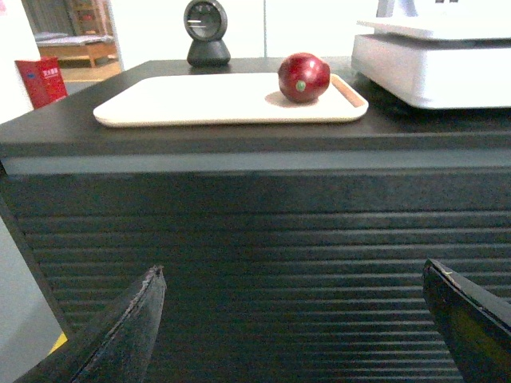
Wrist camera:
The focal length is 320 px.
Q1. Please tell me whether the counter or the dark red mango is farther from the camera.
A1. the dark red mango

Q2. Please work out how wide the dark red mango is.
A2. 6.0 centimetres

